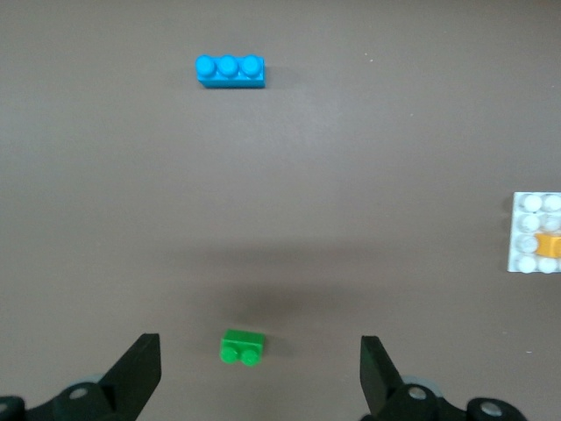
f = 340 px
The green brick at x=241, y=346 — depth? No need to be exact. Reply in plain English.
53cm, roughly.
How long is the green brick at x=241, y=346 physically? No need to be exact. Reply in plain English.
Around 7cm long.
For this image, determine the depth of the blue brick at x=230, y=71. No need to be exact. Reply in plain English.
Its depth is about 47cm.
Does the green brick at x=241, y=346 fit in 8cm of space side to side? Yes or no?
yes
